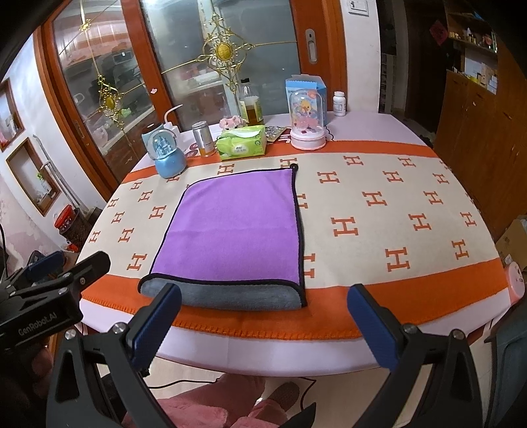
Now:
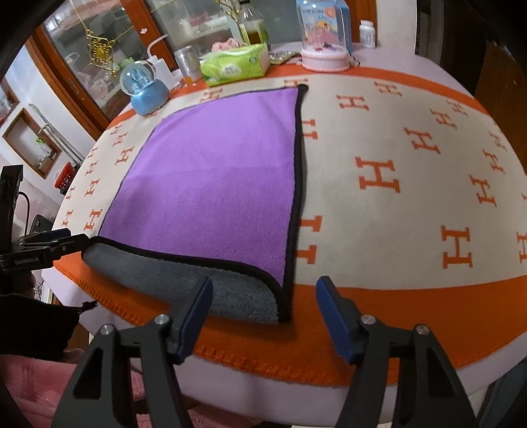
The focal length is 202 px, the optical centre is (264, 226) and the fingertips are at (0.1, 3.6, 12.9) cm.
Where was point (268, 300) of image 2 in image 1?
[295, 296]
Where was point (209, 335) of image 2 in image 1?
[260, 323]
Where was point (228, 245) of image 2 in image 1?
[267, 272]
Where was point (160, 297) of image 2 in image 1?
[226, 308]
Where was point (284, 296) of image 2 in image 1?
[302, 294]
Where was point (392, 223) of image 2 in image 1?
[354, 252]
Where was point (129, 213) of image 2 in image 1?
[184, 257]
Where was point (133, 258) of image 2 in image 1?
[196, 287]
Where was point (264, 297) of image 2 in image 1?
[293, 295]
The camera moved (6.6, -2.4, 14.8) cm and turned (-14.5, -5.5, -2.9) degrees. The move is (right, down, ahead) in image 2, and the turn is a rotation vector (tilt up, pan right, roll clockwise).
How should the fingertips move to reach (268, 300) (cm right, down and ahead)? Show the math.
Same point in image 1: (295, 296)
Lens distortion: small
Without the rotation = (295, 296) rotated by (14.5, 5.5, 2.9) degrees = (311, 245)
Shift in y = 245 - 300 = -55 px
Pixels from centre = 245 - 226 = 19 px
Depth = (focal length × move down - pixels from centre × move ahead) / shift = (202 × (-2.4) - 19 × 14.8) / (-55) = (-484.8 - 281.2) / (-55) = -766 / (-55) = 13.9 cm
Right of the camera ≈ 0.3 cm
Down from the camera ≈ 5.4 cm
From the fingertips = (right, down, depth) - fingertips = (0.3, 5.4, 13.9) - (0.1, 3.6, 12.9) = (0.2, 1.8, 1.0) cm
Is that point where the fingertips would close? no
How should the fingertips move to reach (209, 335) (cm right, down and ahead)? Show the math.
Same point in image 1: (260, 323)
Lens distortion: too large to triangulate
Depth by eye ≈ 15.3 cm
Right of the camera ≈ -4.8 cm
Down from the camera ≈ 9.6 cm
From the fingertips = (right, down, depth) - fingertips = (-4.8, 9.6, 15.3) - (0.1, 3.6, 12.9) = (-4.9, 6.0, 2.4) cm
Is that point where the fingertips would close? no
